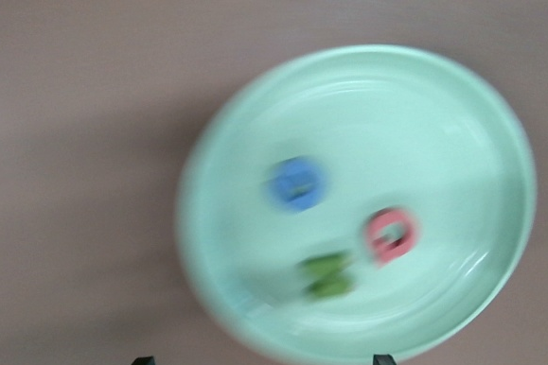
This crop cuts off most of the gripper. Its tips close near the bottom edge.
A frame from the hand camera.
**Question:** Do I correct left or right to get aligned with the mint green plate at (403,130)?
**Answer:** To center on the mint green plate at (403,130), the arm must translate right.

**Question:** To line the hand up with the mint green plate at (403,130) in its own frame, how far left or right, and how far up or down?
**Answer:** The in-plane displacement from the gripper axis to the mint green plate at (403,130) amounts to 7.6cm to the right and 11.0cm up.

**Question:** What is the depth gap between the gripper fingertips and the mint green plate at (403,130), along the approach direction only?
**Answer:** Projected onto the approach axis, the distance from the fingertips to the mint green plate at (403,130) comes to 5.5cm.

